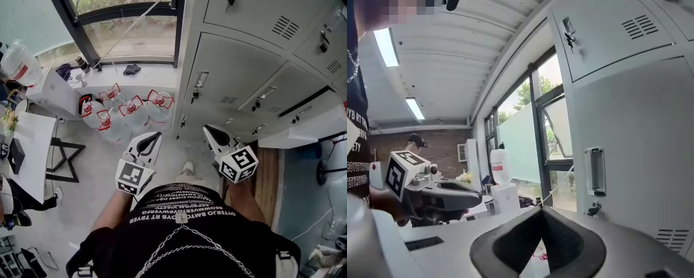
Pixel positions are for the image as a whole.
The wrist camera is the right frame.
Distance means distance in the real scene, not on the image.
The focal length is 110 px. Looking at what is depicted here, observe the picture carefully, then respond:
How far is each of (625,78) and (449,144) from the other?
5035mm

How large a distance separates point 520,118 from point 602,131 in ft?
6.051

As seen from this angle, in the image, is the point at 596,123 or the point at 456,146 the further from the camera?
the point at 456,146

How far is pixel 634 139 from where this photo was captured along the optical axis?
140 mm

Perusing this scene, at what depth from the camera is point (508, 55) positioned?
1.566m

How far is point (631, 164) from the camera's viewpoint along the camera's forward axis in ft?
0.463

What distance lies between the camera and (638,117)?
0.134m

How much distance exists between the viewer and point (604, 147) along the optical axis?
192mm

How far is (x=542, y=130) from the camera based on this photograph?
4.772ft

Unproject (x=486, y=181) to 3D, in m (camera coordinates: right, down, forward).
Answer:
(-0.901, 1.060, 2.755)

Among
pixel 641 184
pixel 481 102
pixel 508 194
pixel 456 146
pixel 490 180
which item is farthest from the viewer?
pixel 456 146

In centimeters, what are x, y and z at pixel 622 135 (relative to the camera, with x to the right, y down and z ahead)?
(19.3, -1.1, 16.2)

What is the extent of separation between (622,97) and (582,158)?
0.162 meters

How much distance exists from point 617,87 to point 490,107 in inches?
128.48

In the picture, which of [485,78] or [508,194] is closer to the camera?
[508,194]

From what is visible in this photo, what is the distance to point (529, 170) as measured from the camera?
5.980ft

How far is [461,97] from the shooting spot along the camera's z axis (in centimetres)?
297.9
